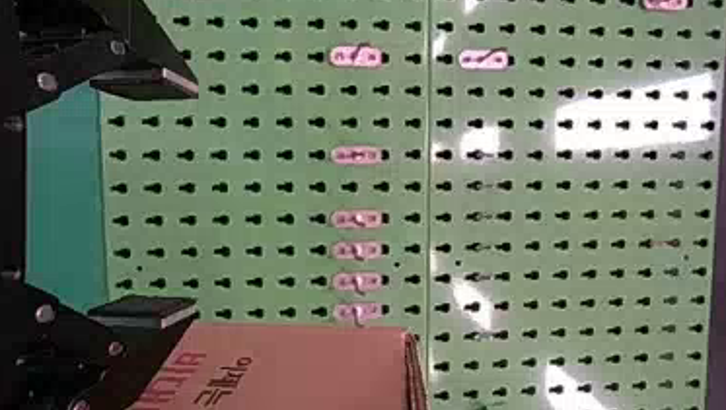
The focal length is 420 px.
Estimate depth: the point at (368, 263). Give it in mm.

About 649 mm.

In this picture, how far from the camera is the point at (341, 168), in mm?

Looks like 627 mm.

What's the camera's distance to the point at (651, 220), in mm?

669 mm or so.

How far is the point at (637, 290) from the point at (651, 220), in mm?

Around 119 mm.

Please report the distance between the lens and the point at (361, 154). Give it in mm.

Estimated at 627 mm.

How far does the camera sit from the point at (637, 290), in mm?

685 mm, roughly.

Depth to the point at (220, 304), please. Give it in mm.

639 mm, roughly.

